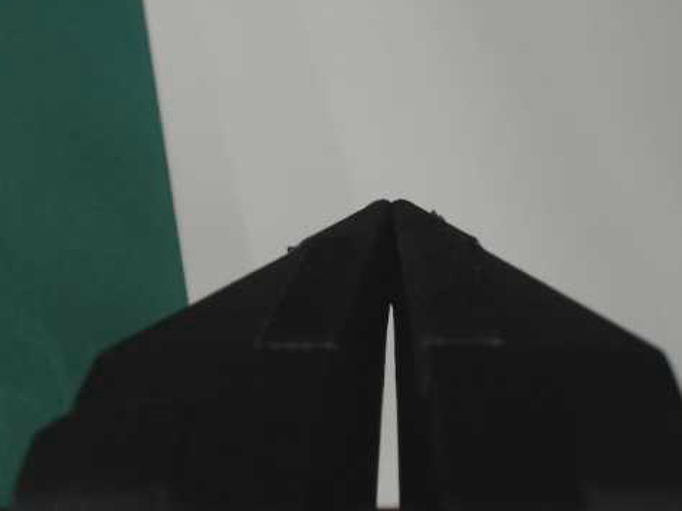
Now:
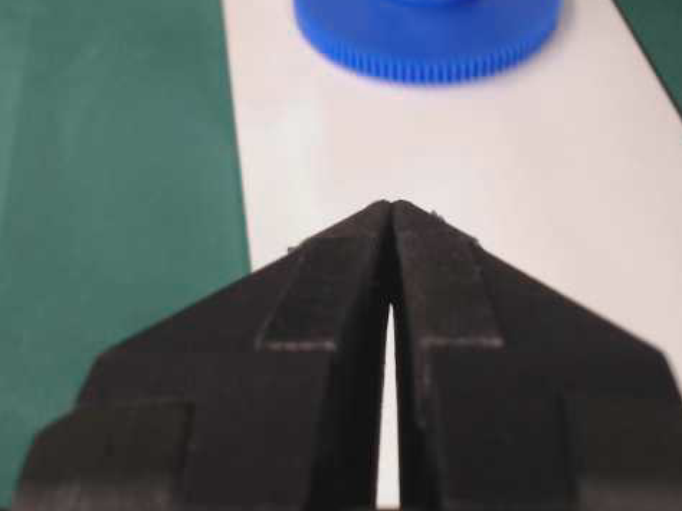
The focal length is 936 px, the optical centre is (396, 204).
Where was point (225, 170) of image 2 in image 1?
[145, 113]
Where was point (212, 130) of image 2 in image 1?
[125, 59]
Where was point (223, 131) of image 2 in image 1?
[139, 60]
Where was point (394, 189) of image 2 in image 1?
[349, 122]
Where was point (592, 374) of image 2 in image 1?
on the gripper
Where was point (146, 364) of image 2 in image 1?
on the gripper
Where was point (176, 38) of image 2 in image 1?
out of view
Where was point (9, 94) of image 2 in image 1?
out of view
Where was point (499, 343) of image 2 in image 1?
on the gripper
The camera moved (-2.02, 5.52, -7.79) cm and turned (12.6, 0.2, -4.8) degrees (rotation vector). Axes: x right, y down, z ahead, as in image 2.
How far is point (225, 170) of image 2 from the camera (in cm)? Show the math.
Same point in image 1: (145, 113)
Lens distortion: small
Without the rotation = (145, 113) rotated by (-12.6, -0.2, 4.8) degrees = (141, 299)
Shift in y = 299 - 170 = 129 px
Pixels from centre = 299 - 204 = 95 px
Depth = (focal length * move down - pixels from centre * move ahead) / shift = (936 * 5.52 - 95 * (-7.79)) / 129 = (5166.72 - (-740.05)) / 129 = 5906.77 / 129 = 45.8 cm
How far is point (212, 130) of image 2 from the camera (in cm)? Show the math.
Same point in image 1: (125, 59)
Lens distortion: small
Without the rotation = (125, 59) rotated by (-12.6, -0.2, 4.8) degrees = (129, 244)
Shift in y = 244 - 130 = 114 px
Pixels from centre = 244 - 204 = 40 px
Depth = (focal length * move down - pixels from centre * move ahead) / shift = (936 * 5.52 - 40 * (-7.79)) / 114 = (5166.72 - (-311.6)) / 114 = 5478.32 / 114 = 48.1 cm
